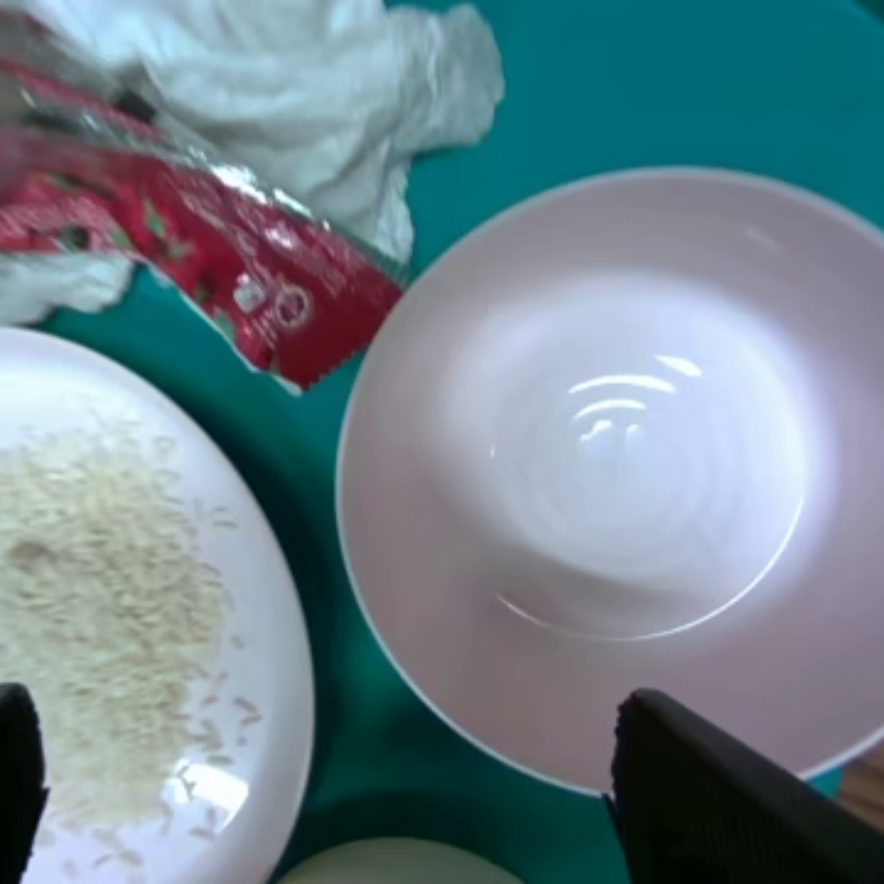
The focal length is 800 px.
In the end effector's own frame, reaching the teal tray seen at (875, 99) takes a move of 5 inches right, 3 inches up and 5 inches forward.
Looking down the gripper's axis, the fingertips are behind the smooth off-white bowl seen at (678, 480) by 4 inches.
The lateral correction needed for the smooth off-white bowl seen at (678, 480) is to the right.
